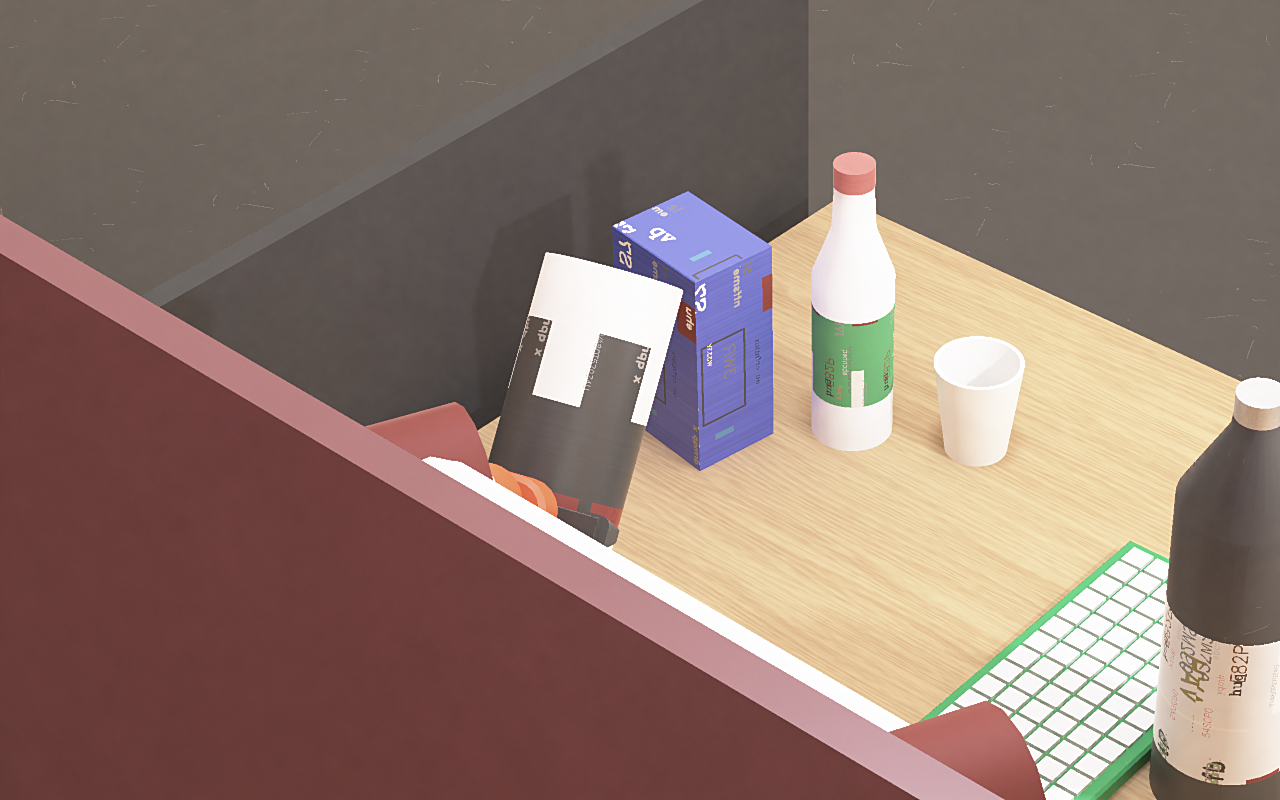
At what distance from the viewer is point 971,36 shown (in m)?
3.95

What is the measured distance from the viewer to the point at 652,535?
2154 millimetres

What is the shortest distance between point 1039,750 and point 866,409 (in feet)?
1.16

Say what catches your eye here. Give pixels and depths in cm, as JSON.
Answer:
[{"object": "cup", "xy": [977, 397], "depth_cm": 215.7}]

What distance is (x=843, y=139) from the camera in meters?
3.76

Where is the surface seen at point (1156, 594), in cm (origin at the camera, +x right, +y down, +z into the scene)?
(35.2, 13.3, 205.9)

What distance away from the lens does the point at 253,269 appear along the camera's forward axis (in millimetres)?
2075

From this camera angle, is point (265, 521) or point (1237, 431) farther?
point (1237, 431)

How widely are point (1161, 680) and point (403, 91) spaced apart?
2.18 meters

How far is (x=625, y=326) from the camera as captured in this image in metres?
1.82

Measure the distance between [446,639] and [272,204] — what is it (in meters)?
2.46

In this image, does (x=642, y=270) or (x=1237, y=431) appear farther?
(x=642, y=270)

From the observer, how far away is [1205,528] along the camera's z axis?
1772 millimetres

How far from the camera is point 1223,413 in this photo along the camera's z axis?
224.7 centimetres

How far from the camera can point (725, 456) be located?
222.1cm

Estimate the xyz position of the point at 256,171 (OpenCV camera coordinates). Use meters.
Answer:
(-0.475, -0.283, 3.744)

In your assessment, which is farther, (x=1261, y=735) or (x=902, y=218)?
(x=902, y=218)

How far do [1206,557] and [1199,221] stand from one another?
1.86 meters
